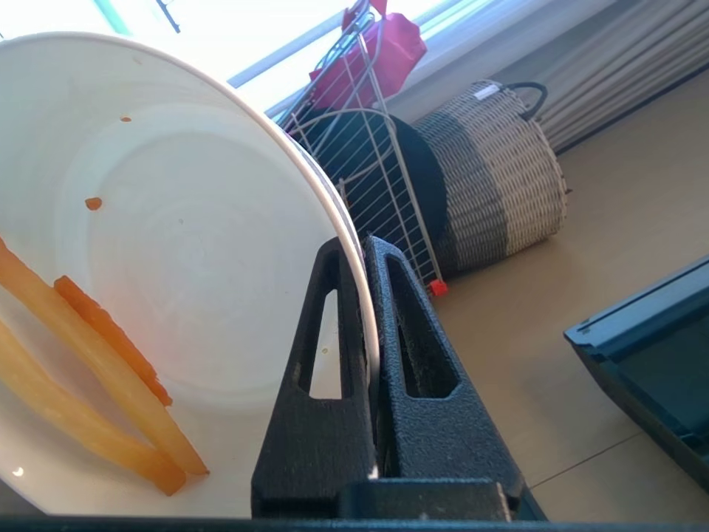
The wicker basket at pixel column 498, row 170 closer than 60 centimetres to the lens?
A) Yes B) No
B) No
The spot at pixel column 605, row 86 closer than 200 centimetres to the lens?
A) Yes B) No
A) Yes
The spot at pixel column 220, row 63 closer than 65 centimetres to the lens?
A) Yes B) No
B) No
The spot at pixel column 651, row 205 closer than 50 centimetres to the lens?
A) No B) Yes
A) No
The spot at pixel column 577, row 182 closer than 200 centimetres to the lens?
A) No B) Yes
B) Yes
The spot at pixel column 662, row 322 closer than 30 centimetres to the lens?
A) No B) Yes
A) No
